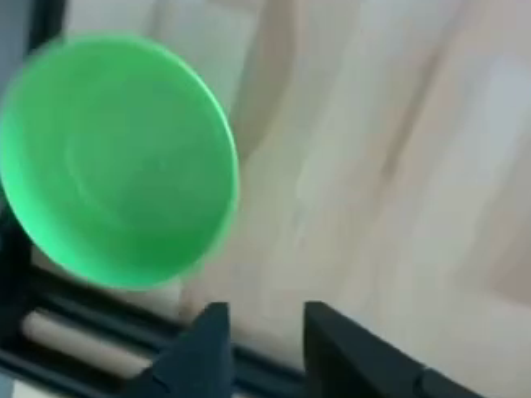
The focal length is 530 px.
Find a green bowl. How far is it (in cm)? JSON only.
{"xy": [117, 155], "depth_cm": 28.2}
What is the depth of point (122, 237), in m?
0.285
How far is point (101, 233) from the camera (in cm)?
28.5
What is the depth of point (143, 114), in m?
0.267
